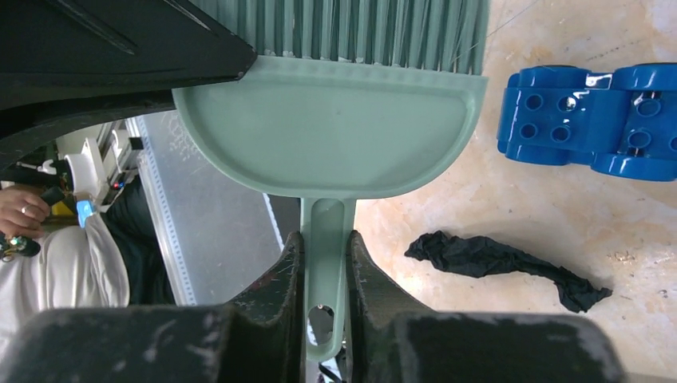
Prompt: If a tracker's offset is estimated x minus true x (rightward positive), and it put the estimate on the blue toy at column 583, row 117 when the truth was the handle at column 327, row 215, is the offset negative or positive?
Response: positive

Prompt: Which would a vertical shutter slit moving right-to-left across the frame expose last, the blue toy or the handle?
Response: the handle

